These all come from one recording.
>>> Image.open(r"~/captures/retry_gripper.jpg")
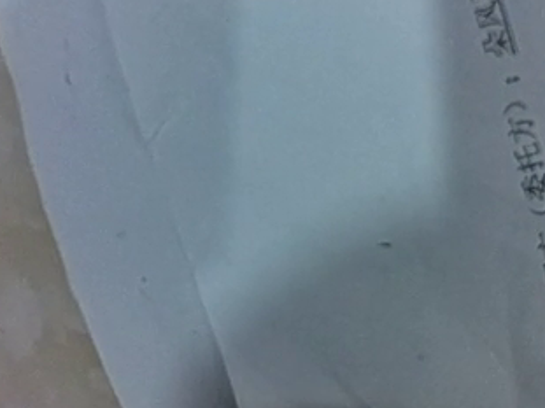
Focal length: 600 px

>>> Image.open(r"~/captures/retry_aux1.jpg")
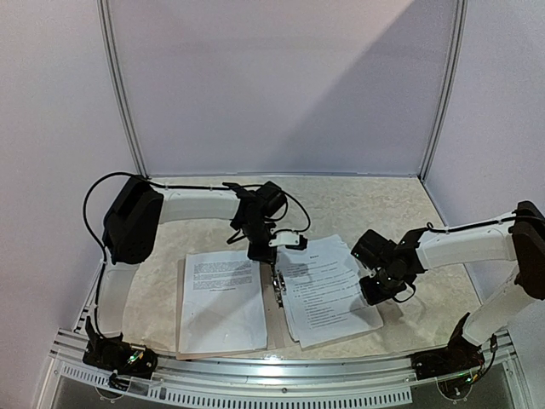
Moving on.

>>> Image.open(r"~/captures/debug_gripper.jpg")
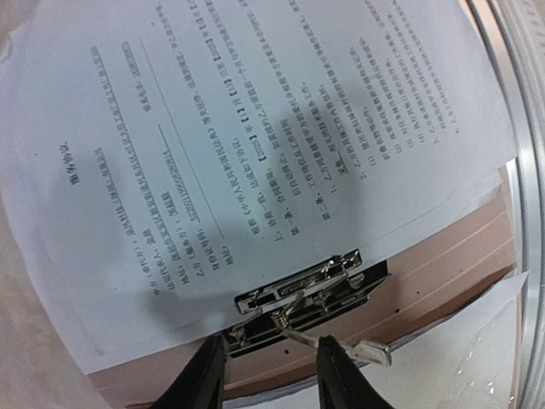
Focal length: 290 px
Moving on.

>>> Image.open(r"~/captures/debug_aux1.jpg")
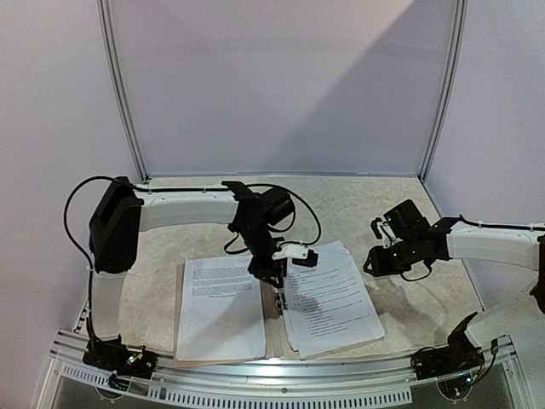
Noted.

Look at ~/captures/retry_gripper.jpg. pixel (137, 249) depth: 104 millimetres
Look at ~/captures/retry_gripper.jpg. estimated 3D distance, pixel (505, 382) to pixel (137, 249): 66 millimetres
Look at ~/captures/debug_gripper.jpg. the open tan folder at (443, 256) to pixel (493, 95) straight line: 119 millimetres
